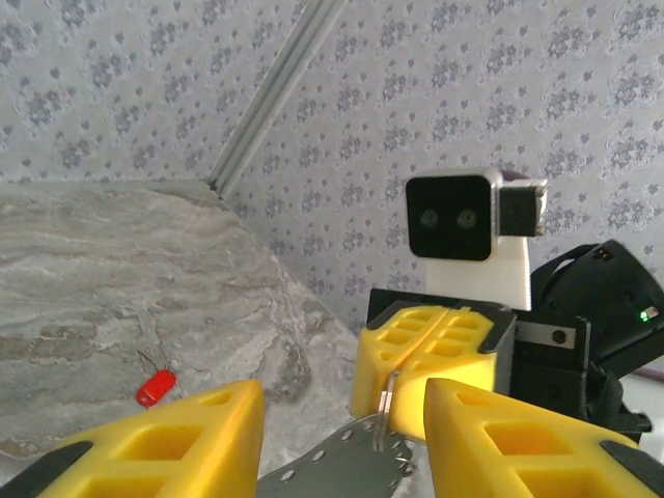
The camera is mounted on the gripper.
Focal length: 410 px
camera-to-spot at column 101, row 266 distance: 0.493 metres
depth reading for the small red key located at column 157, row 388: 0.411 metres
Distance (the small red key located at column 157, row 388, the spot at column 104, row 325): 0.094 metres
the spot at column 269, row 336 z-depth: 0.581 metres
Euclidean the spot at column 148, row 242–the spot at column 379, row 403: 0.536 metres
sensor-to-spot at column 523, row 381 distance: 0.178 metres
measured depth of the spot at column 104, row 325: 0.436 metres
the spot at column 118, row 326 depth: 0.445 metres
